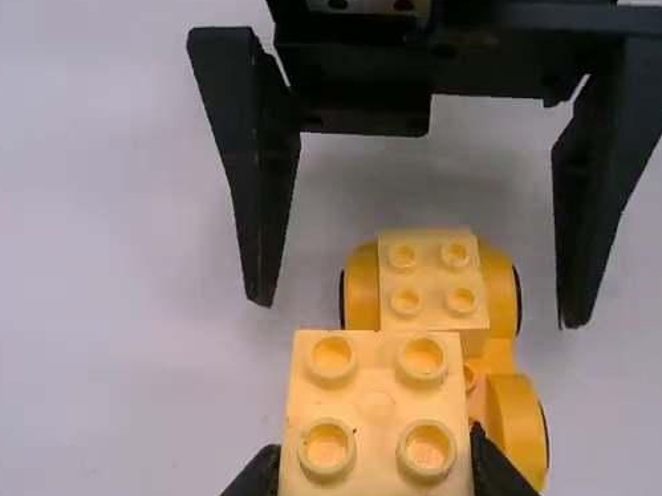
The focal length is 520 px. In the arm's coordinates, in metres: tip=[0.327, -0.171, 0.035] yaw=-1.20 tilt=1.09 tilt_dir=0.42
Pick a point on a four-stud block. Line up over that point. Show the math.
Four-stud block: pixel (376, 448)
Where the gripper would land: (377, 470)
Error right in the picture ≈ 0.000 m
Error up in the picture ≈ 0.001 m
Picture right, in the arm's axes = (cos(yaw), sin(yaw)) = (cos(-1.20), sin(-1.20)) = (0.362, -0.932)
Picture up, in the arm's axes = (-sin(yaw), cos(yaw)) = (0.932, 0.362)
Move = error right × picture right + error up × picture up = 0.000 × (0.362, -0.932) + 0.001 × (0.932, 0.362) = (0.001, 0.000) m
Target = tip + move = (0.327, -0.171) + (0.001, 0.000) = (0.328, -0.171) m
Distance to move = √(0.001² + 0.000²) = 0.001 m
Lined up to begin with (within 0.02 m)? 0.001 < 0.02, so yes
